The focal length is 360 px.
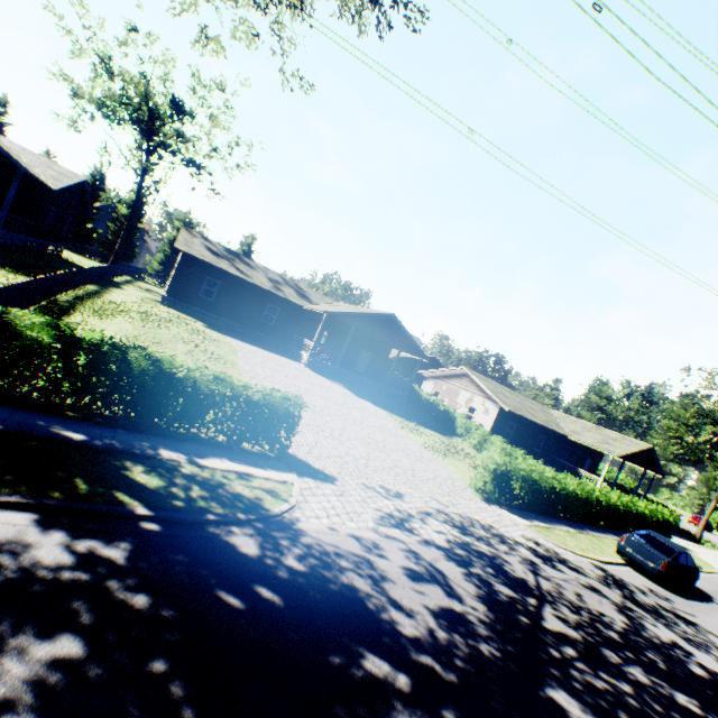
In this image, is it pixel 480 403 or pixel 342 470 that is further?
pixel 480 403

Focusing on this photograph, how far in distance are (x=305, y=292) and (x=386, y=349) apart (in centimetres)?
965

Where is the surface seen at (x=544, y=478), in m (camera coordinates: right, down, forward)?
(9.06, 5.83, 17.52)

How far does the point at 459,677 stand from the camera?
211 inches

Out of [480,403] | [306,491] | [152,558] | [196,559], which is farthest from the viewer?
[480,403]

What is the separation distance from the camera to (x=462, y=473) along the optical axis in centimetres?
1859

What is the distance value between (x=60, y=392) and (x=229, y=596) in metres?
6.05

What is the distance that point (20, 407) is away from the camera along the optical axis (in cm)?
742

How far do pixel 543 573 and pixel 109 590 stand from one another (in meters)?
11.1

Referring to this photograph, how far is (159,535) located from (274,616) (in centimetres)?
222

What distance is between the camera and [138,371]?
28.3 feet

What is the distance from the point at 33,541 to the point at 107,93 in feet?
148

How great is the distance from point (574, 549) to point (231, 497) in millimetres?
13922

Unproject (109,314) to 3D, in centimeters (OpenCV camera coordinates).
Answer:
(-1173, -208, 1688)

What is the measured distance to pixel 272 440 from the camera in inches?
421

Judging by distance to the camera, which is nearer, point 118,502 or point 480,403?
point 118,502

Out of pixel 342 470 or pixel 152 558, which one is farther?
pixel 342 470

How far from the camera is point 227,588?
5.20m

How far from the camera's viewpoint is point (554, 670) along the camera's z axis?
6469 millimetres

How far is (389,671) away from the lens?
4941mm

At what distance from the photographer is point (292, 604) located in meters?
5.40

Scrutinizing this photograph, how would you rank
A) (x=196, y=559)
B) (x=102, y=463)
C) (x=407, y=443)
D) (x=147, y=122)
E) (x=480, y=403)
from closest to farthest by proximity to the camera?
(x=196, y=559)
(x=102, y=463)
(x=407, y=443)
(x=480, y=403)
(x=147, y=122)

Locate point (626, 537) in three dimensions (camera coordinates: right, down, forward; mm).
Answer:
(11628, 7776, 15602)
